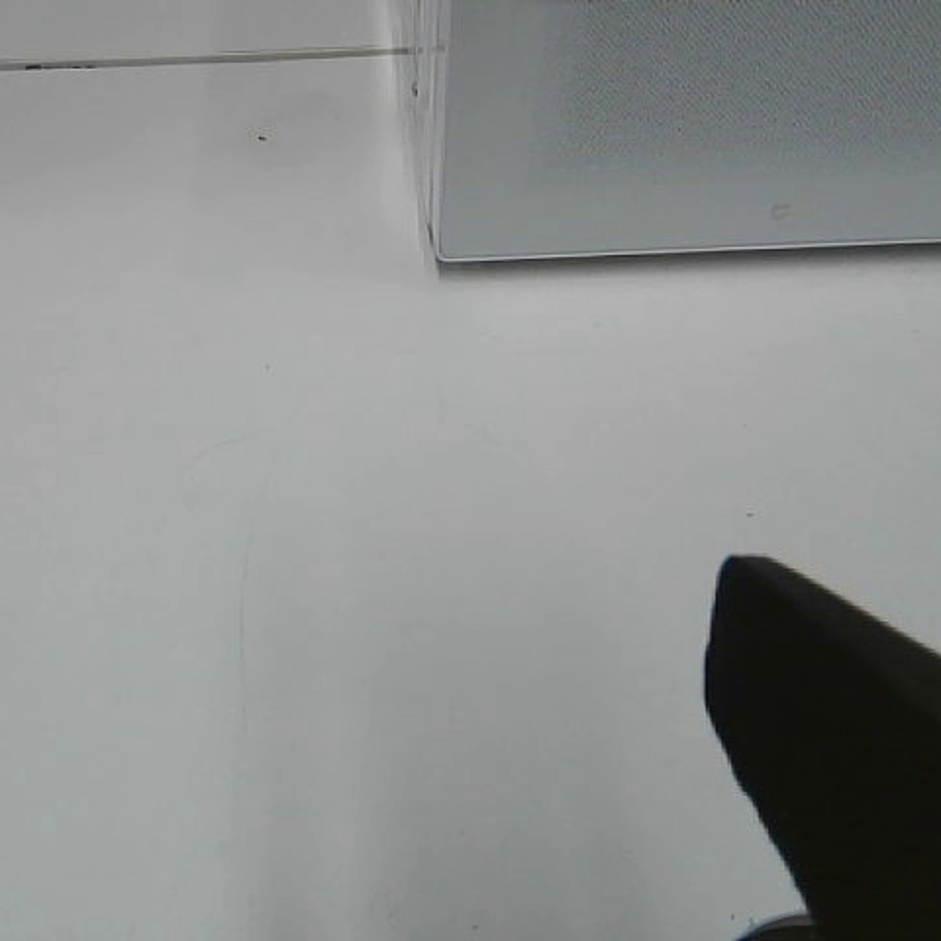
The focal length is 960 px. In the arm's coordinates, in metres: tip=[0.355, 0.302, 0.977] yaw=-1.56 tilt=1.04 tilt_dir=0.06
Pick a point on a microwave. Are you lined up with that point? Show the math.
Microwave: at (585, 126)
Where the gripper would land if it went straight down: below the image
Gap right in the image ≈ 0.111 m
Gap up in the image ≈ 0.359 m
Image right, in the arm's axes = (cos(yaw), sin(yaw)) = (cos(-1.56), sin(-1.56)) = (0.011, -1.000)
Image up, in the arm's axes = (-sin(yaw), cos(yaw)) = (1.000, 0.011)
Move = gap right × image right + gap up × image up = 0.111 × (0.011, -1.000) + 0.359 × (1.000, 0.011) = (0.360, -0.107) m
Goal = tip + move = (0.355, 0.302) + (0.360, -0.107) = (0.715, 0.195) m
Length of the move = √(0.360² + (-0.107)²) = 0.376 m
Lined up (within 0.02 m)? 0.376 ≥ 0.02, so no
